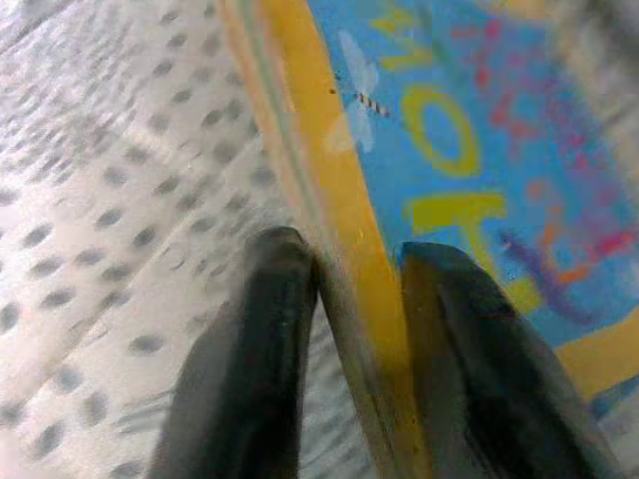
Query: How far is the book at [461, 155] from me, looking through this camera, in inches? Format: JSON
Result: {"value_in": 5.6}
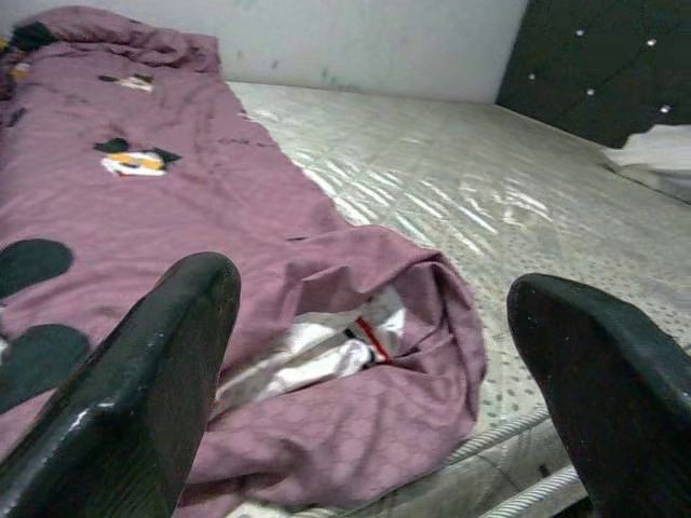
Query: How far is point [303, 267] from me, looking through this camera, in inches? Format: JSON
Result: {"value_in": 14.1}
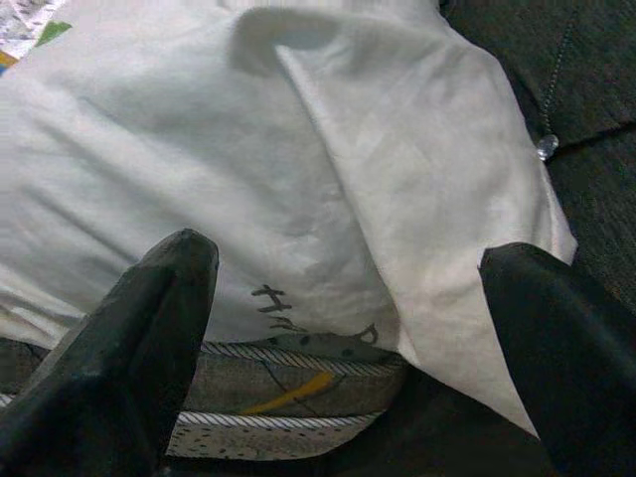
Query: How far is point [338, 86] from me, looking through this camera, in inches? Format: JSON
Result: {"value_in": 6.9}
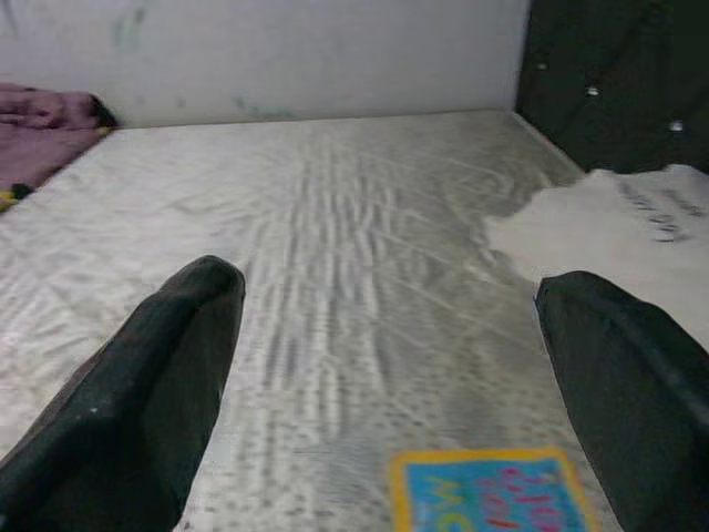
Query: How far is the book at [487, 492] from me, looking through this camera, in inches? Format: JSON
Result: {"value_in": 17.6}
